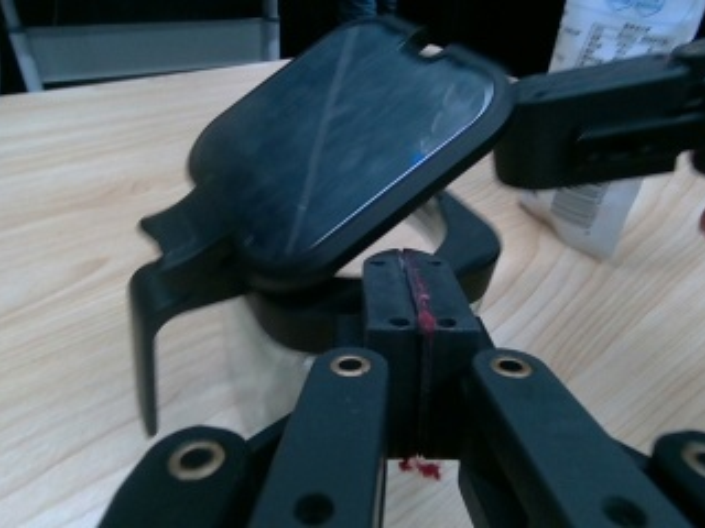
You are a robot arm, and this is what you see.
From where the picture was taken, the point at (510, 276) is about 10.0 inches away.
From where the picture was taken, the point at (635, 254) is about 11.1 inches away.
From where the picture was taken, the point at (501, 322) is about 8.9 inches away.
From where the picture was taken, the point at (589, 251) is about 10.8 inches away.
From where the picture was taken, the point at (657, 234) is about 11.8 inches away.
